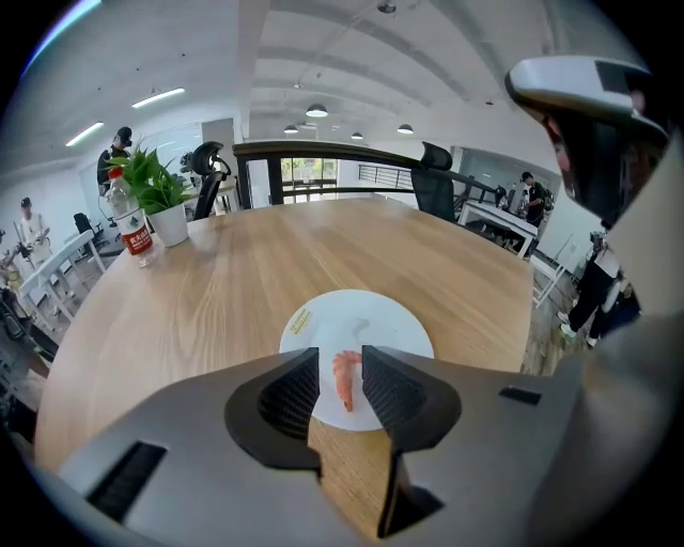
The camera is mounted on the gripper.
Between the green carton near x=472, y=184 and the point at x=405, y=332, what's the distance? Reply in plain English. I can't tell, because I don't see any green carton.
